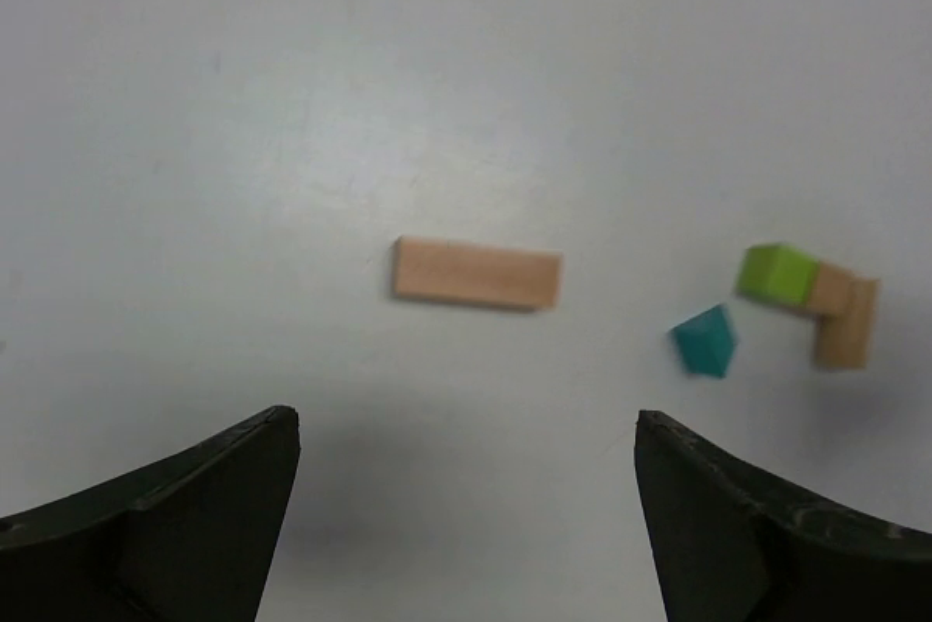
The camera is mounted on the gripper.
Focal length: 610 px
<question>If a sideways scanning beam hits the long tan block at pixel (432, 269) after the teal block at pixel (705, 339), is it travelling toward the right or left?</question>
<answer>left</answer>
<question>If this photo were flipped left to right, would the long tan block at pixel (432, 269) appear to the right or left of the teal block at pixel (705, 339)?</question>
<answer>right</answer>
<question>Which side should I shove the lime-green cube at pixel (778, 271) from, left or right, so it slides out of the frame across the closer side edge?</question>
<answer>left</answer>
